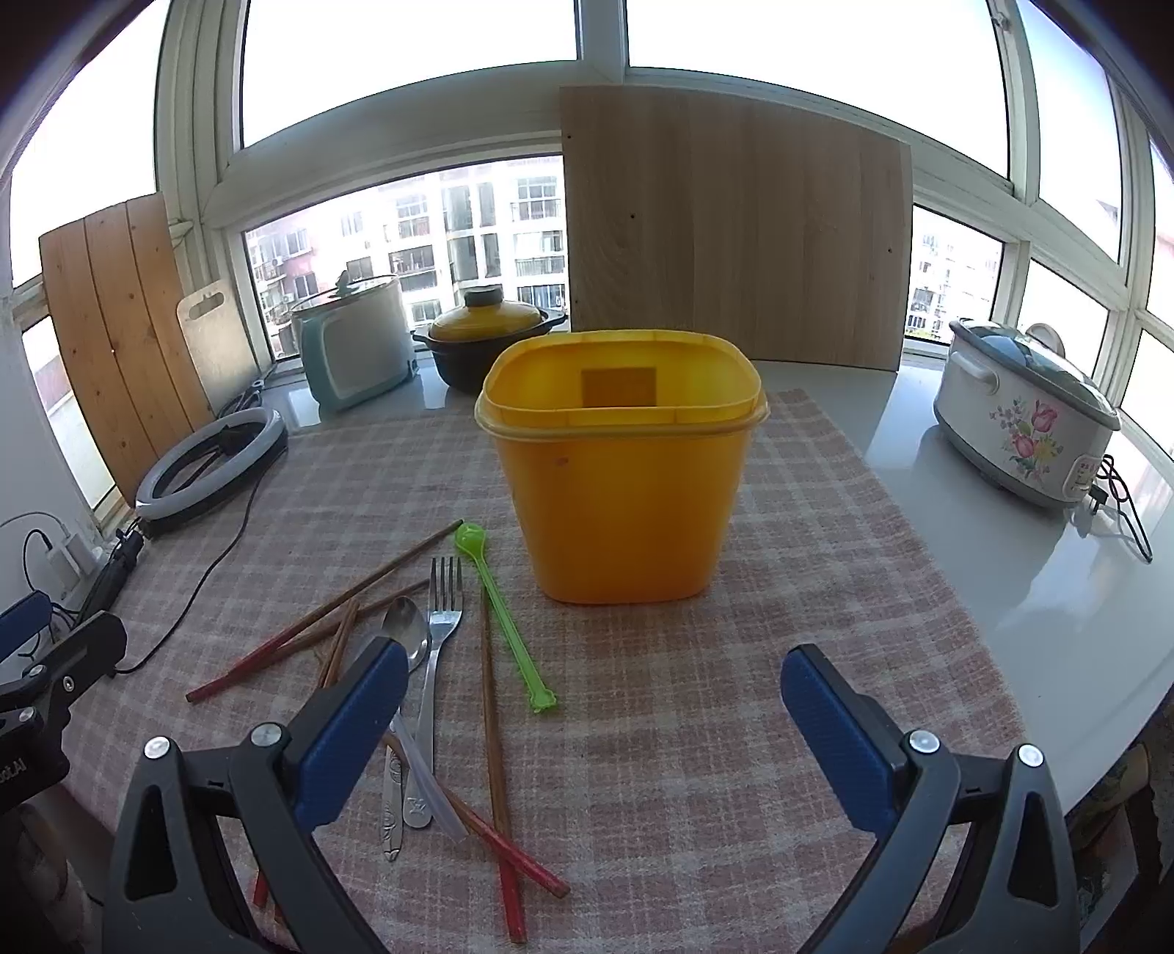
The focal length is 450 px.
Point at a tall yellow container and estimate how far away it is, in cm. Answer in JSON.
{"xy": [621, 470], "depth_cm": 20.7}
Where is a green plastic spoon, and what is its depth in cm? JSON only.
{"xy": [503, 610], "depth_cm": 28.4}
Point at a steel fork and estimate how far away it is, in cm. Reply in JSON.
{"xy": [439, 632], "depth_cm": 27.0}
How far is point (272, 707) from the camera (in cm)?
22.0
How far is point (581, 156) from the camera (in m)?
0.465
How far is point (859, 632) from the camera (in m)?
0.252
